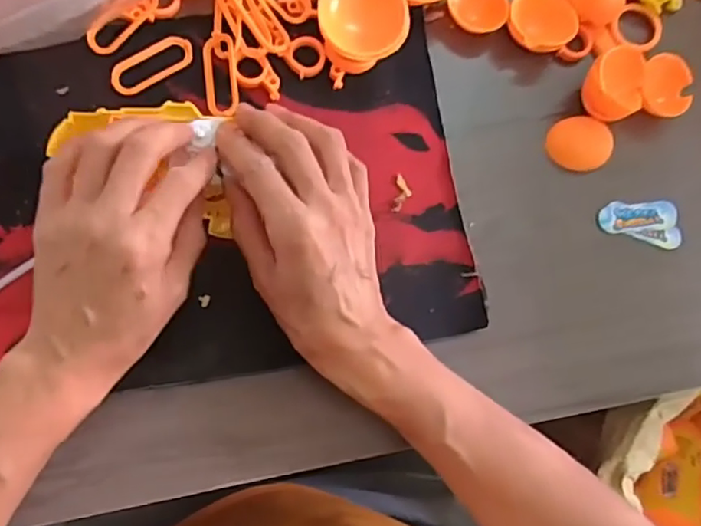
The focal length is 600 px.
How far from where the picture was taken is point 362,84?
0.402 metres

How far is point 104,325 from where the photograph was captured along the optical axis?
0.910 ft

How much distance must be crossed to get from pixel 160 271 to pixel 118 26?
0.187m

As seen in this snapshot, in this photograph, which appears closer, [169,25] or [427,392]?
[427,392]

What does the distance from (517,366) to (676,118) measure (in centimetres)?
20.0

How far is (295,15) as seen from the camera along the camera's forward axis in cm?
39.6

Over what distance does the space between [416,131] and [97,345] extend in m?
0.238

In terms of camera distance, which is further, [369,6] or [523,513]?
[369,6]

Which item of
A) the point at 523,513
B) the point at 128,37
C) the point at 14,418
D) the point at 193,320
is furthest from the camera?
the point at 128,37

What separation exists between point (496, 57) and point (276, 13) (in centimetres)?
15.2

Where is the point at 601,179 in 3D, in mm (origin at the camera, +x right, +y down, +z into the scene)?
(159, -51, 423)

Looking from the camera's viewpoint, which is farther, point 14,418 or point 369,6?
point 369,6

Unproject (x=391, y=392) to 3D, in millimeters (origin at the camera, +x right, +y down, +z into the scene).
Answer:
(20, 68, 311)

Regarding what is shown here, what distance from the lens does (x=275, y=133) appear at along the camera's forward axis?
1.041 feet

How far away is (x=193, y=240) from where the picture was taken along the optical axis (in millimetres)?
312

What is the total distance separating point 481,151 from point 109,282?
251mm

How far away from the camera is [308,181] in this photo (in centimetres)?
30.8

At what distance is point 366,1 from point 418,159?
3.88 inches

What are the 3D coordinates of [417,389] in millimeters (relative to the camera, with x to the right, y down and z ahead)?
(33, 67, 312)

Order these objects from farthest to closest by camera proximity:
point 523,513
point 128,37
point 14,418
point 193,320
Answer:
point 128,37, point 193,320, point 523,513, point 14,418

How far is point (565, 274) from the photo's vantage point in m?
0.400

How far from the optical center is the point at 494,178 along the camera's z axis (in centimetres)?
40.8

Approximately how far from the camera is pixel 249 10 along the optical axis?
0.391 metres
